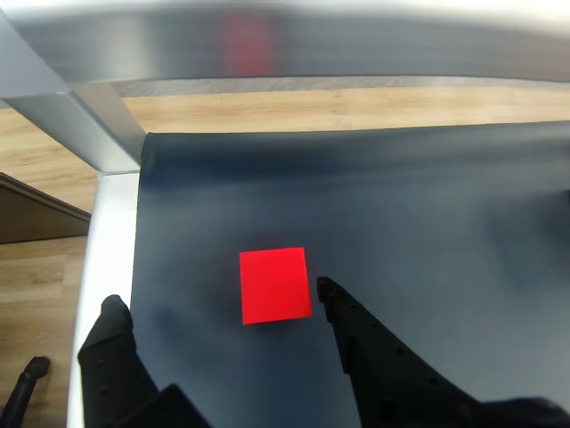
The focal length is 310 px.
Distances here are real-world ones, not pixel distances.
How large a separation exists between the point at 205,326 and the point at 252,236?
61 mm

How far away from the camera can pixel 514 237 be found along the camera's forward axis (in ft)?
0.700

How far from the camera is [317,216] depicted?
0.210m

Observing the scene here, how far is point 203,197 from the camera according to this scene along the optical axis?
209 mm

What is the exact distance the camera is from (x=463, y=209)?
21.8 cm

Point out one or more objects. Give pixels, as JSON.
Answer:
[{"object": "bright red matte cube", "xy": [275, 285]}, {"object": "pale metal frame rail", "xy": [93, 126]}]

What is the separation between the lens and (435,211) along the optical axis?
0.216 metres

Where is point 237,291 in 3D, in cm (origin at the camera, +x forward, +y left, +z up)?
(19.0, 2.8, -4.5)

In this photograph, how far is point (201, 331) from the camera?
0.182 meters

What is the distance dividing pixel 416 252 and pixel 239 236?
4.63 inches

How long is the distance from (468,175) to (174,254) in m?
0.215

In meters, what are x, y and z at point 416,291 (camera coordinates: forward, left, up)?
(0.197, -0.085, -0.046)

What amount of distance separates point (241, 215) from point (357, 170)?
0.089 metres

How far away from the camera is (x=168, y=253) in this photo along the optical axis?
0.643 feet

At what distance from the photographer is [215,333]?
0.596ft
